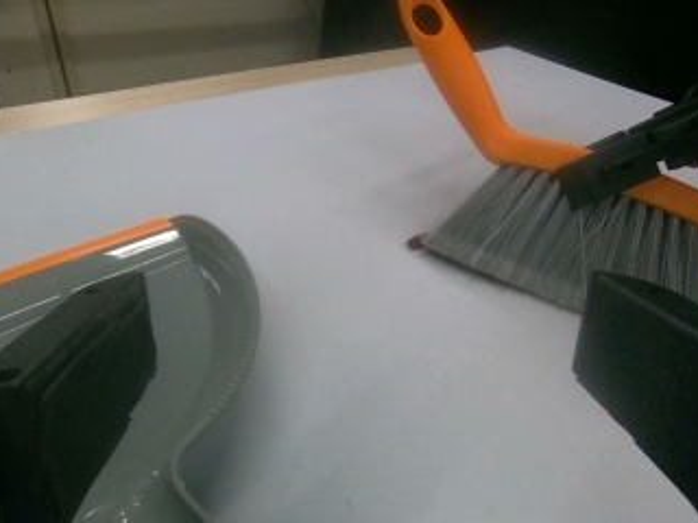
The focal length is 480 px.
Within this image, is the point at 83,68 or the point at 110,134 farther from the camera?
the point at 83,68

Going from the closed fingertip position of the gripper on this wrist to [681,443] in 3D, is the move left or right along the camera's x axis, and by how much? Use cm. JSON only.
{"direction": "right", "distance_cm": 4.6}

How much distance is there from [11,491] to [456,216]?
0.245 meters

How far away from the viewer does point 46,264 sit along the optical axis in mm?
219

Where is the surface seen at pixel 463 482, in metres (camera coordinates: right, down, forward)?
(0.041, 0.079, 0.172)

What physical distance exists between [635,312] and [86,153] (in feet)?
1.090

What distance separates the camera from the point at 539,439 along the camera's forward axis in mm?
190

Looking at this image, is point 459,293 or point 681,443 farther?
point 459,293

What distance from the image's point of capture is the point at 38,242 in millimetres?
236

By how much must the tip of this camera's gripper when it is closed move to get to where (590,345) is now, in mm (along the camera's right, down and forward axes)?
(41, 7, -26)

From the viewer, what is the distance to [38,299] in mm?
203

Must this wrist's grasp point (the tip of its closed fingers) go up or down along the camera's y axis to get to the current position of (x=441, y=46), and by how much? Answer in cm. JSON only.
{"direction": "up", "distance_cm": 11.6}

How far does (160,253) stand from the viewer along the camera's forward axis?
0.235 meters

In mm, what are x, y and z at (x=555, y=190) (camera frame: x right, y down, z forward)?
(107, -37, 255)

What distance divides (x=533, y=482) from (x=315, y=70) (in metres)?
0.498

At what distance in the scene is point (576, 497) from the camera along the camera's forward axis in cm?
17.4

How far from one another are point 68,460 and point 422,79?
505 millimetres

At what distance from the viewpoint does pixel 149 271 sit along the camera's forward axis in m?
0.228

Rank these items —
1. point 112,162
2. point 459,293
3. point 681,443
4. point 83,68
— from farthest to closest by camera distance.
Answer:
1. point 83,68
2. point 112,162
3. point 459,293
4. point 681,443

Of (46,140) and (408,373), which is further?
(46,140)

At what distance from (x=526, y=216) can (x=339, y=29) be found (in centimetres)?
146.3

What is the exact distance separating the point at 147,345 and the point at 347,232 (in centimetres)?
19.6

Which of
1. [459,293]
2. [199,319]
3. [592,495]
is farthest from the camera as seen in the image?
[459,293]

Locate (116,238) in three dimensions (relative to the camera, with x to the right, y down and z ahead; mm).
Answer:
(-122, -12, 240)

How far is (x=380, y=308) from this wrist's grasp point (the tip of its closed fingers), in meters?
0.122

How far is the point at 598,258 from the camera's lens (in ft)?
0.802

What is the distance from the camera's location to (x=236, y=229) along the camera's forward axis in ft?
0.879
